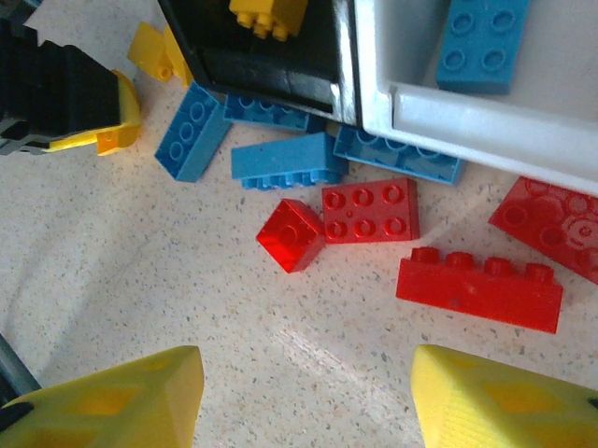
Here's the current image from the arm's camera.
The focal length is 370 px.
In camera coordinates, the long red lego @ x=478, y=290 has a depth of 15 centimetres.
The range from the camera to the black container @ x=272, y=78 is 20 centimetres.
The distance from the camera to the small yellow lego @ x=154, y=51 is 28 centimetres.
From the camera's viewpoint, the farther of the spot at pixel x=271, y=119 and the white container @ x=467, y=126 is the spot at pixel x=271, y=119.
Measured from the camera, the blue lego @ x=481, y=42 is 16 centimetres away.
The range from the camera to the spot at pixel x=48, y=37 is 39 centimetres.
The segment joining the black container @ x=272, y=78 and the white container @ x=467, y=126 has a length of 10 centimetres.
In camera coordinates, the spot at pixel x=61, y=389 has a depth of 7 centimetres.
